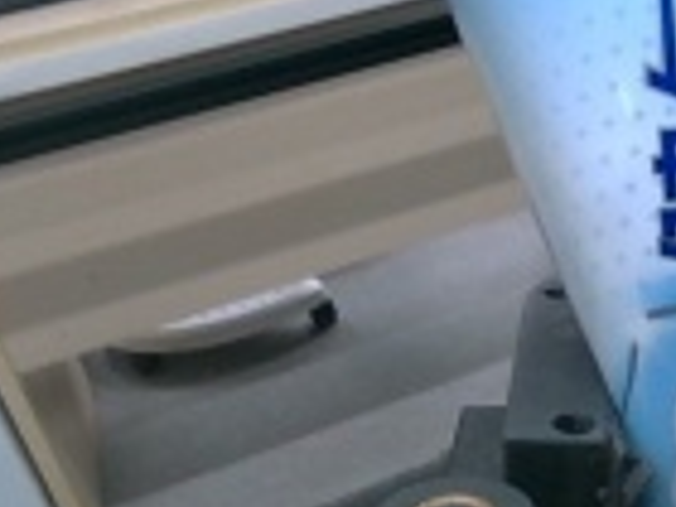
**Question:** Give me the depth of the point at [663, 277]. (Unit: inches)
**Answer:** 3.1 inches

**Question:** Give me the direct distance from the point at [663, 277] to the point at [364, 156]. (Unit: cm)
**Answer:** 144.0 centimetres

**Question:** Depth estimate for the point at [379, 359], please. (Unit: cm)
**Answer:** 194.1 centimetres

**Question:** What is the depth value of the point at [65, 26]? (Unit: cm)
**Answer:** 141.9 centimetres

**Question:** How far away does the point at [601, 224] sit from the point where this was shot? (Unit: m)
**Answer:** 0.081 metres

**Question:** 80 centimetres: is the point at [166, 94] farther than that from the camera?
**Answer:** yes

